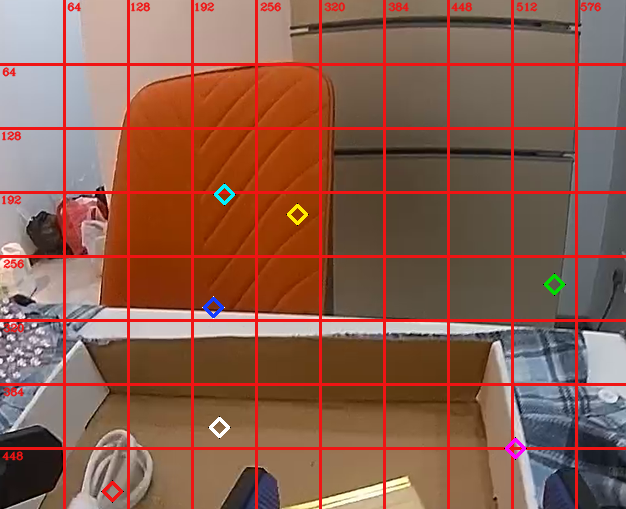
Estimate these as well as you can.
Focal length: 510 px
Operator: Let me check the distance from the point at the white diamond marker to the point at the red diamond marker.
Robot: Around 71 millimeters.
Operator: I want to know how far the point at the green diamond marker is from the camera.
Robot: That's 941 millimeters.
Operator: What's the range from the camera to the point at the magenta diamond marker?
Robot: 168 millimeters, roughly.
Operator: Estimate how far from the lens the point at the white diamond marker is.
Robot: Close to 257 millimeters.
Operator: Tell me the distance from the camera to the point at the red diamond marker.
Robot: 204 millimeters from the camera.
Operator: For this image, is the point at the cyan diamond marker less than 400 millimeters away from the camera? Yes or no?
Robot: no
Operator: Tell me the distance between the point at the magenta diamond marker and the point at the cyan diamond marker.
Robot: I get 471 millimeters.
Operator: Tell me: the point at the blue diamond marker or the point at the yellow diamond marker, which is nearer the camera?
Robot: The point at the yellow diamond marker, I think.
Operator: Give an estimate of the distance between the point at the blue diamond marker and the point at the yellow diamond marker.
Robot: Somewhere around 191 millimeters.
